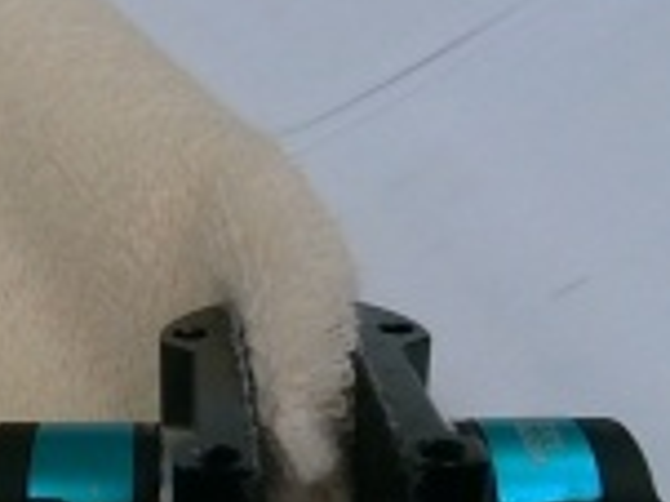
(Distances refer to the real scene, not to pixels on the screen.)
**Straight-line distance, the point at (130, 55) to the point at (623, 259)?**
0.10 metres

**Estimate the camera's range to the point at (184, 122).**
0.15 metres

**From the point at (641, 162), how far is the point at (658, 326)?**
0.04 metres

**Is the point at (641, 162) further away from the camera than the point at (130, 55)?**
Yes

